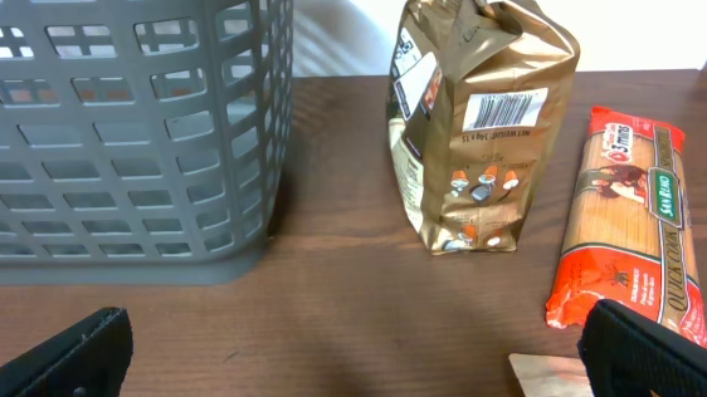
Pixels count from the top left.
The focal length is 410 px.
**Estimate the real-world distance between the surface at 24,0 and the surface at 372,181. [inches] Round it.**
12

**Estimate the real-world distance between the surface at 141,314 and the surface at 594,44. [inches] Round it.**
26

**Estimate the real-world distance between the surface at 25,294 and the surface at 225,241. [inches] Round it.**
6

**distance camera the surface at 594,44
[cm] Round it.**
59

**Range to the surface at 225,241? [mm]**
273

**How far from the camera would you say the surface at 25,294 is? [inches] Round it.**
12

